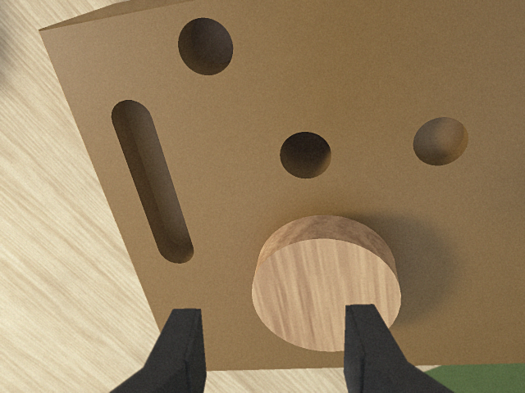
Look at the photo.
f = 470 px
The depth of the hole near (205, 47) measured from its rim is 15 millimeters.
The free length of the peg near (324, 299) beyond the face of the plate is 14 millimeters.
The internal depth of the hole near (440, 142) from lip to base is 6 millimeters.
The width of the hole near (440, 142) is 16 millimeters.
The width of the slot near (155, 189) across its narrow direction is 14 millimeters.
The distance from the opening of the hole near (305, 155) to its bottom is 21 millimeters.
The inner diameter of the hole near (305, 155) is 17 millimeters.
